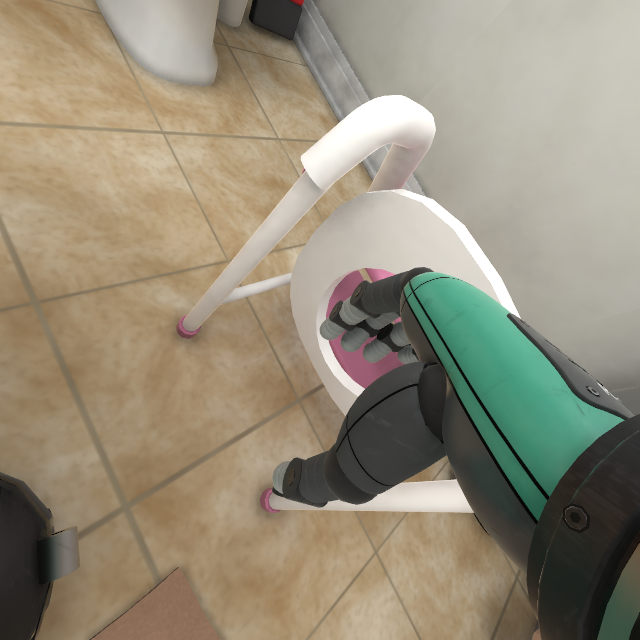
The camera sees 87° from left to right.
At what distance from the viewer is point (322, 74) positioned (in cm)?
108.6

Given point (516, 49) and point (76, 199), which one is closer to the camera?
point (76, 199)

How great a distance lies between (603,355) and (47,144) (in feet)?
3.97

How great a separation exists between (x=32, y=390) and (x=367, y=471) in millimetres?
504

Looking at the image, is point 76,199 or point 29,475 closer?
point 29,475

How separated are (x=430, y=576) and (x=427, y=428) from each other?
0.75 metres

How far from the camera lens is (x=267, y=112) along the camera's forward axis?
90.3 cm

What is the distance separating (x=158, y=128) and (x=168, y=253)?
0.963 feet

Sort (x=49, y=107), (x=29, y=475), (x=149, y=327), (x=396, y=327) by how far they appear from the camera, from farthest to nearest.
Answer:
1. (x=49, y=107)
2. (x=149, y=327)
3. (x=29, y=475)
4. (x=396, y=327)

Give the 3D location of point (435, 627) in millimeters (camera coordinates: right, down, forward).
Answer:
(213, 566, 618)

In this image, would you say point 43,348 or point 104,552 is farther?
point 43,348

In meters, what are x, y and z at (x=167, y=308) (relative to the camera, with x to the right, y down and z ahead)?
(-0.256, -0.019, 0.563)

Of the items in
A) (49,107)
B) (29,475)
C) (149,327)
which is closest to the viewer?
(29,475)

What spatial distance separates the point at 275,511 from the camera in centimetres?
51.6

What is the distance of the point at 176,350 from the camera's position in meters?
0.55

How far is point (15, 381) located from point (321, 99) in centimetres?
109.5

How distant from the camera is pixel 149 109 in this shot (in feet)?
2.27

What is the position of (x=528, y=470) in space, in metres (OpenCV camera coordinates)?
(0.041, 0.029, 0.065)

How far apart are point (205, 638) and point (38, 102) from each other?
2.814 feet

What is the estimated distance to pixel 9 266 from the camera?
465mm

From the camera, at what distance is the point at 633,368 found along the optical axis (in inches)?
30.15

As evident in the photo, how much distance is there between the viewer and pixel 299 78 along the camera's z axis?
1.05 metres

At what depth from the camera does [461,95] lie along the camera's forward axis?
33.11 inches
